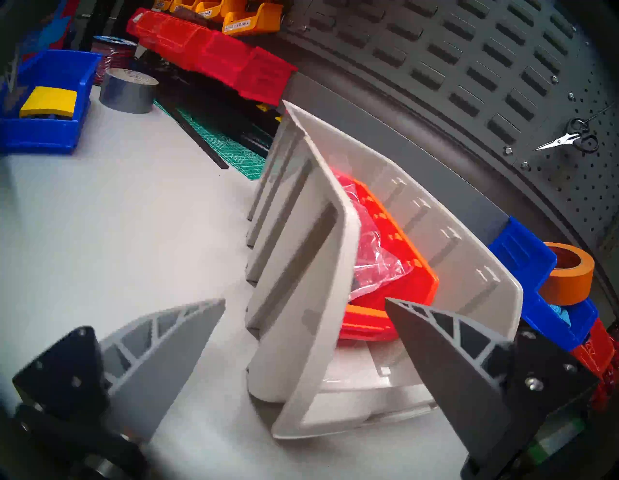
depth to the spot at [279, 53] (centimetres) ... 43.7
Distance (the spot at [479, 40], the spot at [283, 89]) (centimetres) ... 34.3
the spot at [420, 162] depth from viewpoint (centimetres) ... 35.8
